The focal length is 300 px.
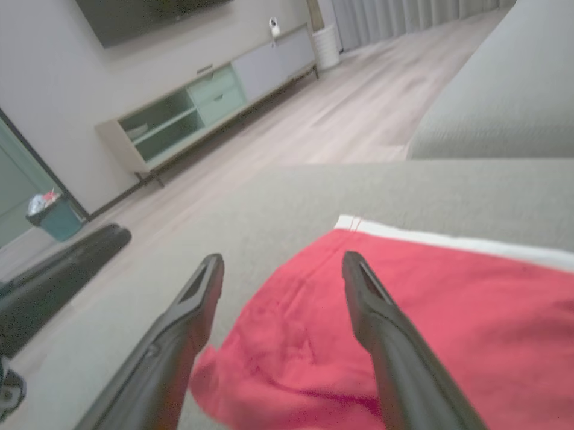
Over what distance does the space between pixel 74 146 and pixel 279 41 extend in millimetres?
1815

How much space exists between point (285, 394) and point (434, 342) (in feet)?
0.224

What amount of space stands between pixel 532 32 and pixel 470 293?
2.520 feet

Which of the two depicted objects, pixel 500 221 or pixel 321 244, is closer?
pixel 321 244

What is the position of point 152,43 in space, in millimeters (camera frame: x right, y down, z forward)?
(-978, -1248, 2195)

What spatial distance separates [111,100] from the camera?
6.709 ft

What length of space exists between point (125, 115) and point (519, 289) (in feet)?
7.114

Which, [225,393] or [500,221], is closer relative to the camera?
[225,393]

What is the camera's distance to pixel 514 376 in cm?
10.5

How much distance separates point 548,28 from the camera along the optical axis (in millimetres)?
606

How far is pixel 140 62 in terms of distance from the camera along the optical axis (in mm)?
2152

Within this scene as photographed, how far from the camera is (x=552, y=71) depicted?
44.8cm

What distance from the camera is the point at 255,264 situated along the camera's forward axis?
0.986 feet

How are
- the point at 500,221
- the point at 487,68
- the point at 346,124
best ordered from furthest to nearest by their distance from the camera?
the point at 346,124
the point at 487,68
the point at 500,221

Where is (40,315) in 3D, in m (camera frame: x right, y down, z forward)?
(-0.155, 0.063, 0.175)

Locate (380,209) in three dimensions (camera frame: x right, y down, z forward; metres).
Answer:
(0.093, -0.005, 0.298)

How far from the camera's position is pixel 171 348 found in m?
0.067

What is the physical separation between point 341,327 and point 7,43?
2428 millimetres

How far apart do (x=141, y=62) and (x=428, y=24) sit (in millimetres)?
2825

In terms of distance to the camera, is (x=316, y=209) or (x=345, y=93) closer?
(x=316, y=209)

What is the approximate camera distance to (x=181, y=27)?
234.4cm

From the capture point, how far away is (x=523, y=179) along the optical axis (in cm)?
26.6

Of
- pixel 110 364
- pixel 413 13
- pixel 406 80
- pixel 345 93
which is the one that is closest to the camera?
pixel 110 364
